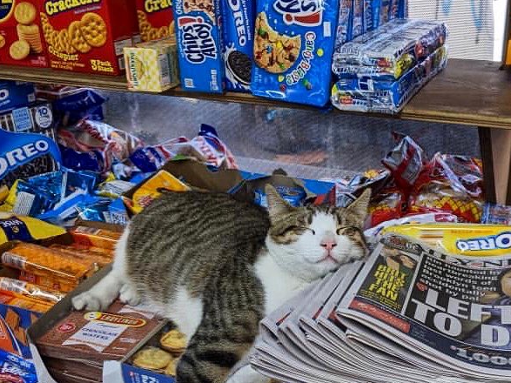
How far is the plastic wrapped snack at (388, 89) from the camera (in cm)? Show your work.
Edge pixels: (329, 99), (447, 62)
Real size ≈ 24.0 cm
Size in the image = √((447 - 329)² + (99 - 62)²) = 124 px
Focal length ≈ 620 px
Distance from the camera = focal length · real size / size in the image = 620 · 24.0 / 124 = 120.0 cm
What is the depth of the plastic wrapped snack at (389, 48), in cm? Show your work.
Edge pixels: (337, 76), (445, 25)
Real size ≈ 23.1 cm
Size in the image = √((445 - 337)² + (76 - 25)²) = 119 px
Distance from the camera = focal length · real size / size in the image = 620 · 23.1 / 119 = 120.4 cm
